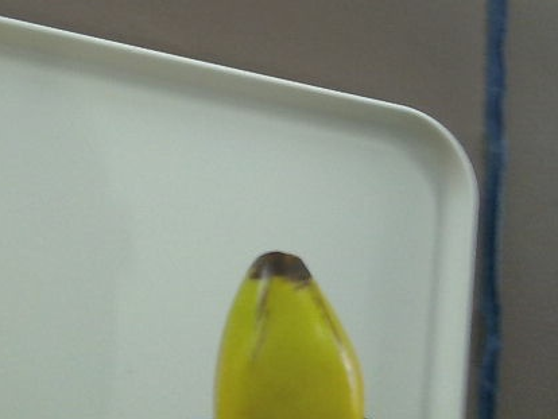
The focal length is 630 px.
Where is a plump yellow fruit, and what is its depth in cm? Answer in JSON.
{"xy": [290, 380], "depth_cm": 12.6}
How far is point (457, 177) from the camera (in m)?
0.24
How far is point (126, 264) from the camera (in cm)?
23.0
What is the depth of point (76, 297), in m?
0.23
